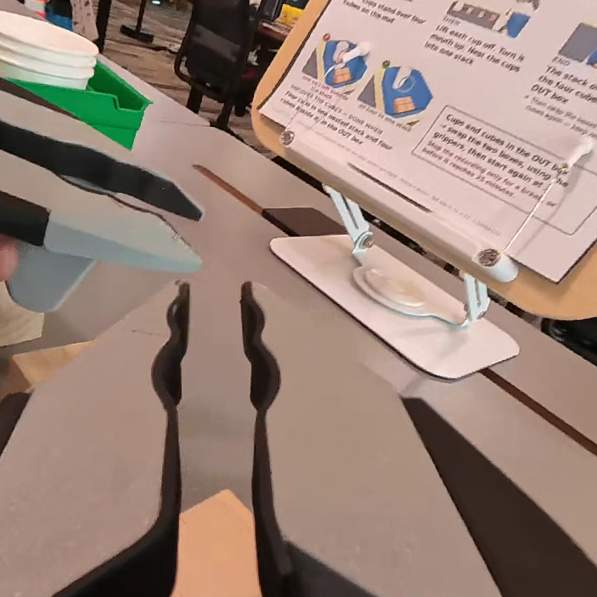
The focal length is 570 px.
Please tell me the depth of point (488, 487) as seen from the camera. Report lengths in millimeters.
The depth of point (488, 487) is 81 millimeters.

Can you estimate how far point (262, 337) is from the cube located at (215, 556)? Report lengths in millimeters.
Point (262, 337) lies at a distance from the cube located at (215, 556) of about 114 millimeters.

Which would the camera see as farther away: the cube located at (215, 556) or point (83, 398)?
Of the cube located at (215, 556) and point (83, 398), the one sitting further away is the cube located at (215, 556).

How much further away from here is point (539, 111) than point (71, 558)? Report lengths in millimeters.
Relative to the camera, point (539, 111) is deeper than point (71, 558) by 351 millimeters.

In terms of distance from the camera, does point (497, 360) exceed point (262, 337)? Answer yes or no.
Yes

How far does point (344, 64) lie from the point of view of this shot? Report lengths in millimeters.
The camera is separated from point (344, 64) by 487 millimeters.

